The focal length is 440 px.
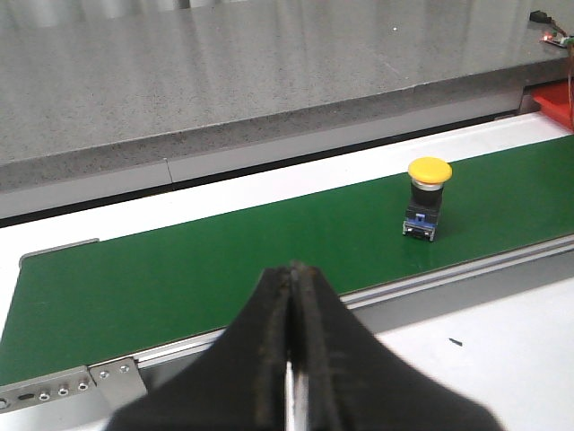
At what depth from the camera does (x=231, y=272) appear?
41.8 centimetres

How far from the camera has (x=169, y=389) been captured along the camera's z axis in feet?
0.210

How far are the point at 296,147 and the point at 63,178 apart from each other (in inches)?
12.76

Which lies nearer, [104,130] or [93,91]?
[104,130]

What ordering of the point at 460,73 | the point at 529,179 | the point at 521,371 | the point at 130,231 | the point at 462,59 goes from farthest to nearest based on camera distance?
the point at 462,59 > the point at 460,73 > the point at 130,231 > the point at 529,179 > the point at 521,371

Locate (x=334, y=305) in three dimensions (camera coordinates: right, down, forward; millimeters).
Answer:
(10, 23, 94)

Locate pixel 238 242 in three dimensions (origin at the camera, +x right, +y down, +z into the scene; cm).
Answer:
(-5.1, 4.8, 45.0)

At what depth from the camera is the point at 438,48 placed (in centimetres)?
77.7

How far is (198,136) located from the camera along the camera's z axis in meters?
0.602

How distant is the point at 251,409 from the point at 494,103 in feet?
2.537

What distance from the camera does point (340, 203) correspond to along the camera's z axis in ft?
1.605

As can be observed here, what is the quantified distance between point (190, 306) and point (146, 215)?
0.811 ft

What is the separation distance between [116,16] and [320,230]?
3.024 feet

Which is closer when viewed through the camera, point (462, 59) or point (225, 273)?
point (225, 273)

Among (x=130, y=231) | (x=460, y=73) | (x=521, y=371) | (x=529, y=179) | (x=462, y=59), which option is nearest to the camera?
(x=521, y=371)

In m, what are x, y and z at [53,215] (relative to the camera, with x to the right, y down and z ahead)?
(-0.328, 0.028, 0.621)

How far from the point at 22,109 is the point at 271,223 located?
464 mm

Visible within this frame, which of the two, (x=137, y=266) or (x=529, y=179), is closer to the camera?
(x=137, y=266)

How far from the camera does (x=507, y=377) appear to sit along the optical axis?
1.277ft

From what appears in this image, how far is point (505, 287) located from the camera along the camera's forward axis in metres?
0.467

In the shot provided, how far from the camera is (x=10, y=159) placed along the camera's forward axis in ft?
1.820

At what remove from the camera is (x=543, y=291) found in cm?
46.0

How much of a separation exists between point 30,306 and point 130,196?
0.852ft
